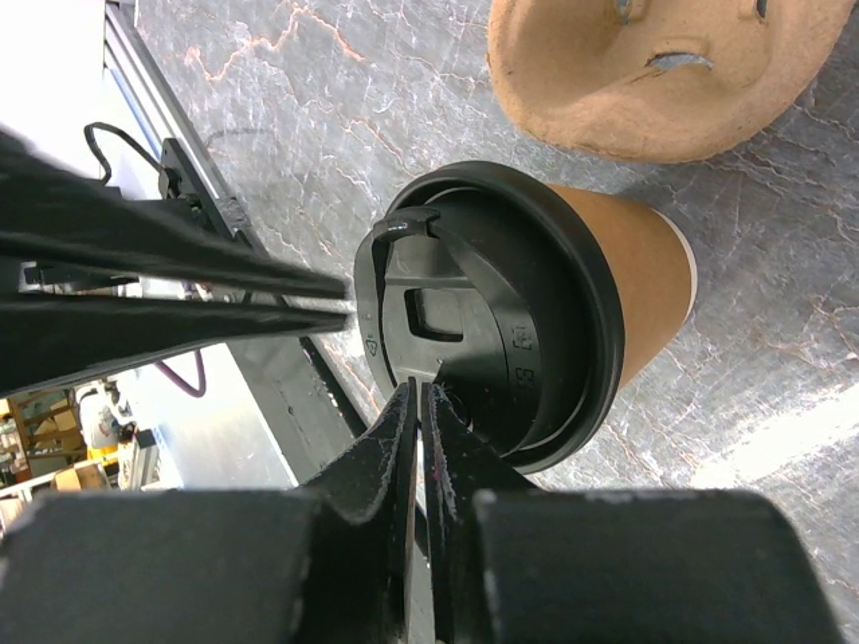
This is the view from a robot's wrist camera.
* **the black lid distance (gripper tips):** 46 mm
